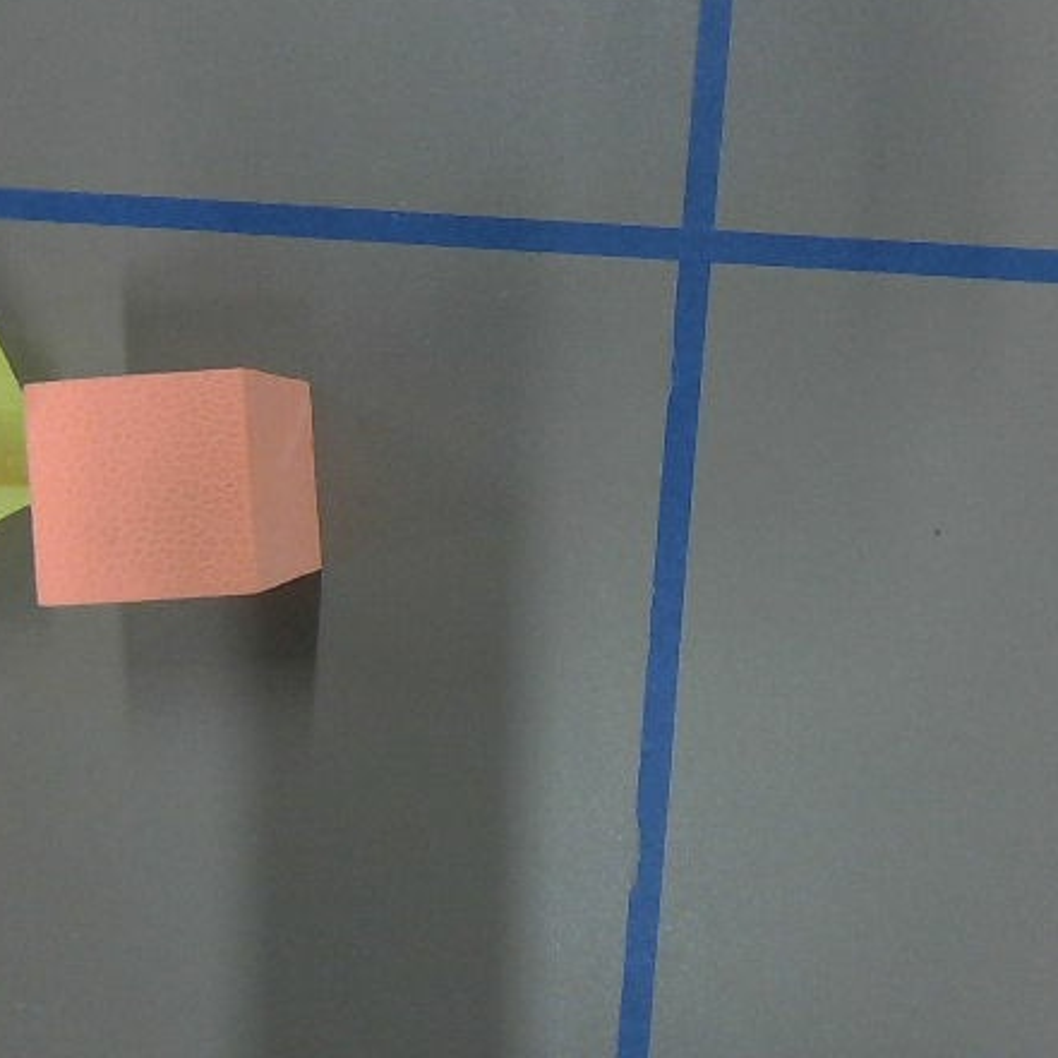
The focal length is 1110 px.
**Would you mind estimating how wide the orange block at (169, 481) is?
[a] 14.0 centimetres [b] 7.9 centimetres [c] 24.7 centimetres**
b

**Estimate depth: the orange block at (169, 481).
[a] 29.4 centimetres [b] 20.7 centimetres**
a

